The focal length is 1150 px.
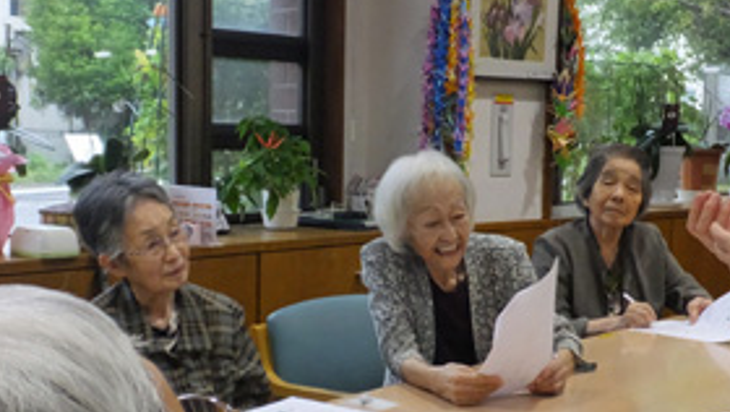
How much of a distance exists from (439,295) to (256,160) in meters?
1.31

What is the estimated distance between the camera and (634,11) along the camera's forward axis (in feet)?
19.7

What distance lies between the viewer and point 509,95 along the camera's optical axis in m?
4.89

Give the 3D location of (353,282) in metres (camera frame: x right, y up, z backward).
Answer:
(-0.04, -0.28, -4.10)

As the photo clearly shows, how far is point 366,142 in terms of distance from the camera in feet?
15.6

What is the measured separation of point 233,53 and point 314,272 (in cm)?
100

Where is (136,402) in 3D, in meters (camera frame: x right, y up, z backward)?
(-0.14, -0.12, -0.72)

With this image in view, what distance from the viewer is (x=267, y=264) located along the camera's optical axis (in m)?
3.78

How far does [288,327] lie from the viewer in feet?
9.82

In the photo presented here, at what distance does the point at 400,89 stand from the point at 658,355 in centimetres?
197

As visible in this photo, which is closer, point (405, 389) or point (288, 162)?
point (405, 389)

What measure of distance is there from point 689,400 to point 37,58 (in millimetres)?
2425

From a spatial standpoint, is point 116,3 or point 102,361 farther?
point 116,3

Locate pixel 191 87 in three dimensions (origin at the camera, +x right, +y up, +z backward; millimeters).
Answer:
(-631, 430, -4250)

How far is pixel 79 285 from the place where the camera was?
10.9 ft

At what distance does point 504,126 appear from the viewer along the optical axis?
4849mm

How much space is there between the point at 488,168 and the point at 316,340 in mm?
1946

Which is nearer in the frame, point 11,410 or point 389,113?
point 11,410

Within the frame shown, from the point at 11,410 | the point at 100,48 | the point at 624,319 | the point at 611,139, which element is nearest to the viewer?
the point at 11,410

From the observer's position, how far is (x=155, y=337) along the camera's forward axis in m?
2.67

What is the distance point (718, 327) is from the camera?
3.31 m

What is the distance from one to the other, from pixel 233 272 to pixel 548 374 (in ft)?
4.72

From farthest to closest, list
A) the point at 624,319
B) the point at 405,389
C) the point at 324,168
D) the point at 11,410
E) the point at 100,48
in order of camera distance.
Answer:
the point at 324,168, the point at 100,48, the point at 624,319, the point at 405,389, the point at 11,410
